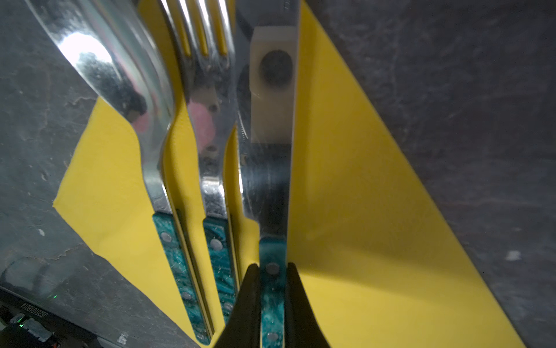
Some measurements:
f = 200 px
**Question:** How far into the scene is the knife near column 273, row 110, counting from the camera? Tell me briefly.
**Answer:** 63 millimetres from the camera.

**Question:** sideways offset the knife near column 273, row 110 vs gripper
Tell me briefly.
**Answer:** From here, 1 millimetre right.

**Question:** What's the tool-frame vertical offset between the gripper's line and the knife near column 273, row 110? Tell me briefly.
**Answer:** Estimate: 74 millimetres up.

